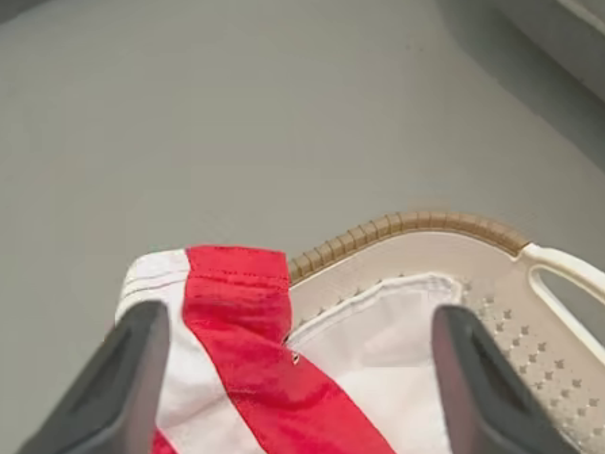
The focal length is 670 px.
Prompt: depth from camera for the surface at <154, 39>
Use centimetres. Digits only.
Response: 61.7

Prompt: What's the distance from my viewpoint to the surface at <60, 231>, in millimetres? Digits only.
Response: 512

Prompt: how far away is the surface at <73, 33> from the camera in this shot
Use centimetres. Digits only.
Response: 62.2

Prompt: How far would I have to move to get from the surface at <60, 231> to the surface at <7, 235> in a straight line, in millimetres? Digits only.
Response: 42

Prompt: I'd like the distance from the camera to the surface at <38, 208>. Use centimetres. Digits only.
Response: 52.2

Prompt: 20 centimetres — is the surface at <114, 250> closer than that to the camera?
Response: no

